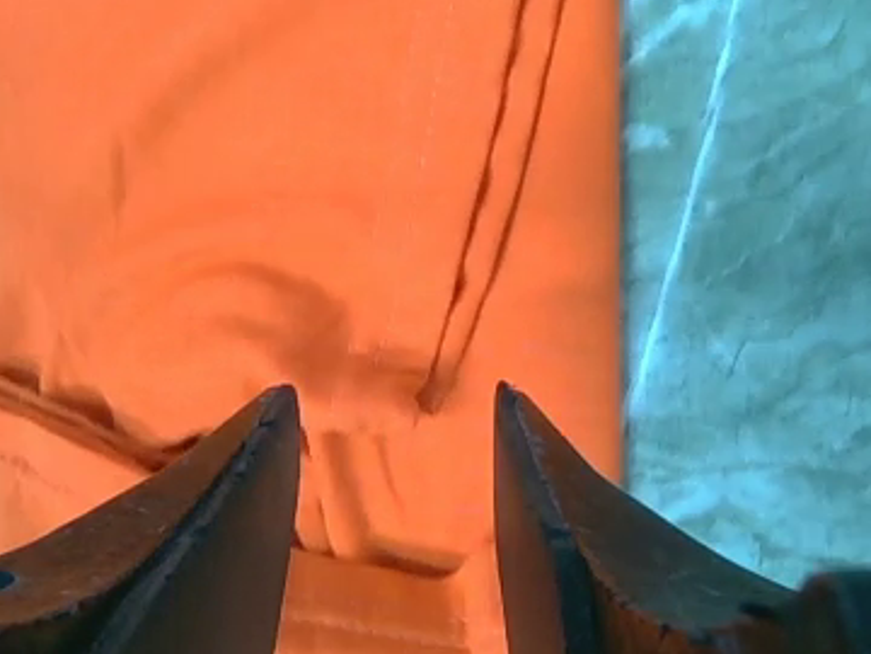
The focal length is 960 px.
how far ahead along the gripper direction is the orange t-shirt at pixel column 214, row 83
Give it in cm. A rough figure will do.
8 cm
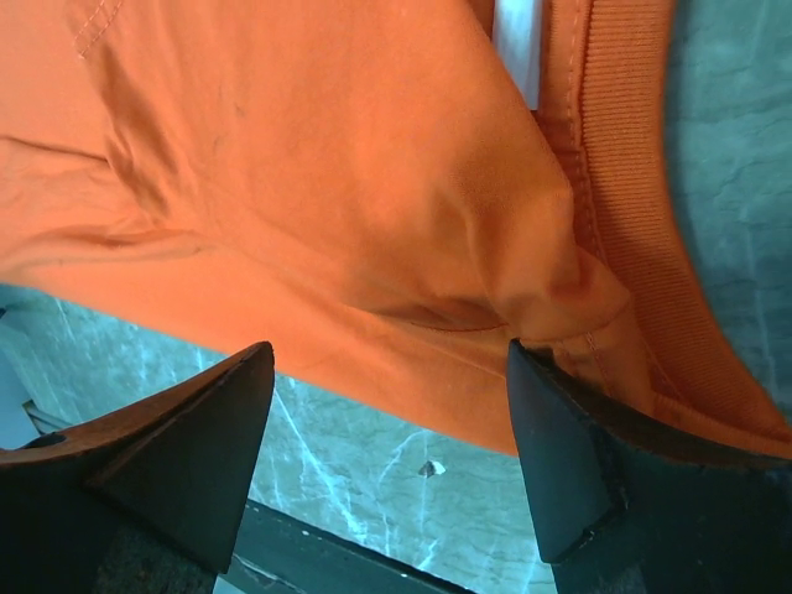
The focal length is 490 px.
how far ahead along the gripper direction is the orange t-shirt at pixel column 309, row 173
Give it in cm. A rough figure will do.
5 cm
